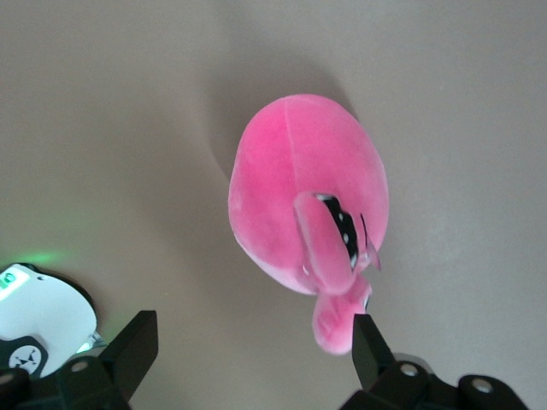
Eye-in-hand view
In the depth comparison of the spot at <10, 161> and the spot at <306, 174>, the closer one is the spot at <306, 174>.
The distance from the camera to the spot at <130, 245> comes out to 17.6 in.
Between the spot at <108, 41> and the spot at <428, 397>, the one closer to the camera is the spot at <428, 397>.
